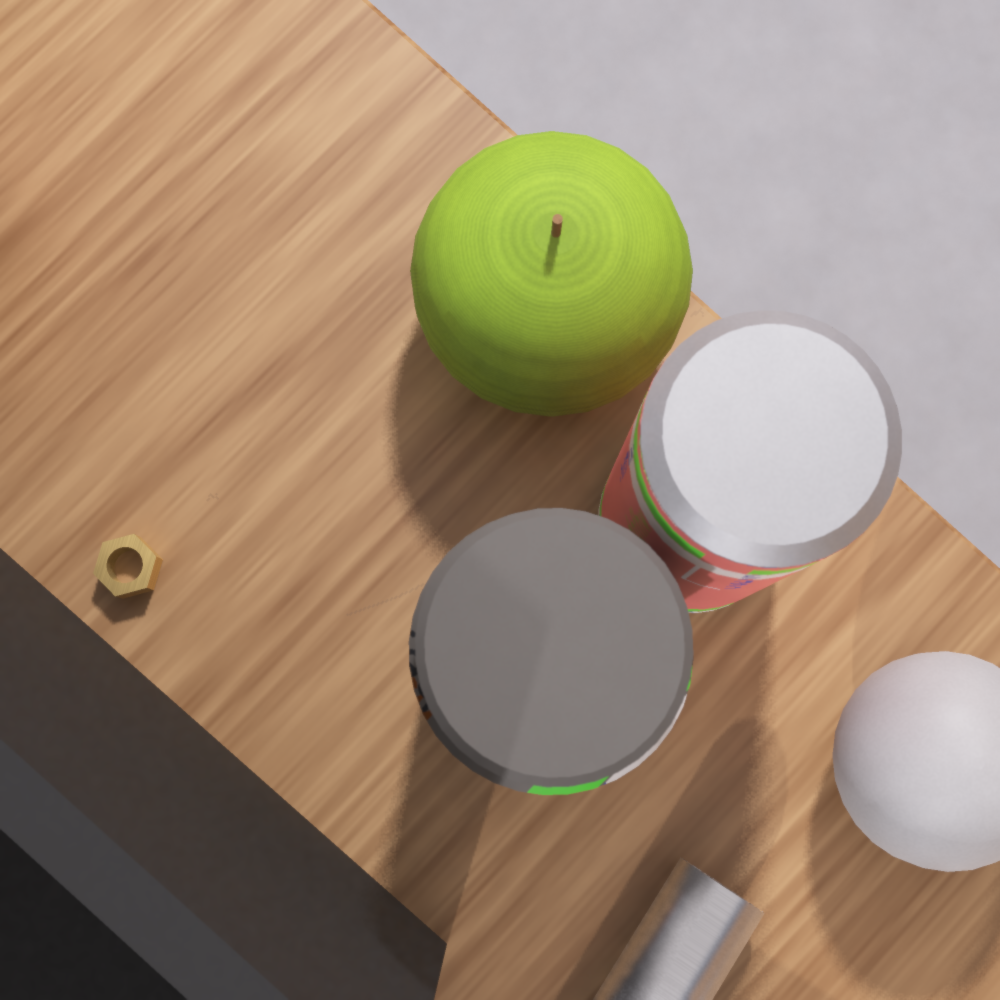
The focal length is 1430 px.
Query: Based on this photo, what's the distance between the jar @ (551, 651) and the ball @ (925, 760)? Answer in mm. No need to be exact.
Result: roughly 122 mm
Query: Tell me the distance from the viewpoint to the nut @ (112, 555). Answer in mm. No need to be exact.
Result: roughly 410 mm
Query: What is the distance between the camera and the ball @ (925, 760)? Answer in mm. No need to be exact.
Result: roughly 354 mm
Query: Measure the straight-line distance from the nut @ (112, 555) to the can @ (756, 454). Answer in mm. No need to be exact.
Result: roughly 207 mm
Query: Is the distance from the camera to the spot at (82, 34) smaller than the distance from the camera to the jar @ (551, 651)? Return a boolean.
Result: false
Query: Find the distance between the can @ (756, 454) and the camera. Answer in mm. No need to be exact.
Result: roughly 284 mm
